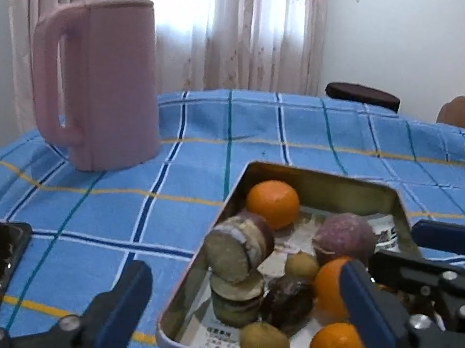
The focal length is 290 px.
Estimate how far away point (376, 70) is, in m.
2.217
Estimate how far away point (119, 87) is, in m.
0.299
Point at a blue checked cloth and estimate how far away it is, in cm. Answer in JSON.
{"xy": [94, 222], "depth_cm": 24.0}
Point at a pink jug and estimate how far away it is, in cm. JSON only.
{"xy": [110, 129], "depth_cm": 31.3}
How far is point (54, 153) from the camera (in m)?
0.338
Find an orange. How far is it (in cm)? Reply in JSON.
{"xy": [274, 200], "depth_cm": 24.0}
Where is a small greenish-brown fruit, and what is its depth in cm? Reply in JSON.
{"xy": [264, 344], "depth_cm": 13.6}
